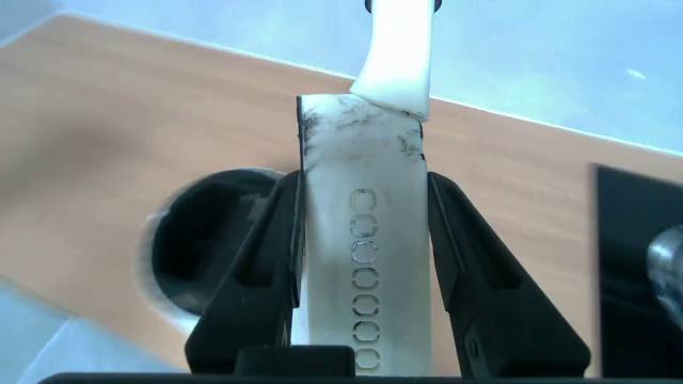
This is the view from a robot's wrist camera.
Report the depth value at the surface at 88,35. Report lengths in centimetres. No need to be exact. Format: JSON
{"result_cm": 88}
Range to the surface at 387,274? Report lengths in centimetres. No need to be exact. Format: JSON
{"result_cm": 12}
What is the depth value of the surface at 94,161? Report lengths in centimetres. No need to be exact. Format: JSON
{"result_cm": 64}
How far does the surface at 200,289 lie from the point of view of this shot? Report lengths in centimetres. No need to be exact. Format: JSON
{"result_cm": 29}
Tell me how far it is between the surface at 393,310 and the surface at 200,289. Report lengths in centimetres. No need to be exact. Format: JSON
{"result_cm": 22}
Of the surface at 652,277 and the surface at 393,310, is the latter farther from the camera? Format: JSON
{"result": false}
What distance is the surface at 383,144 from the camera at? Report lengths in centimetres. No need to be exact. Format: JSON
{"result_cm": 12}
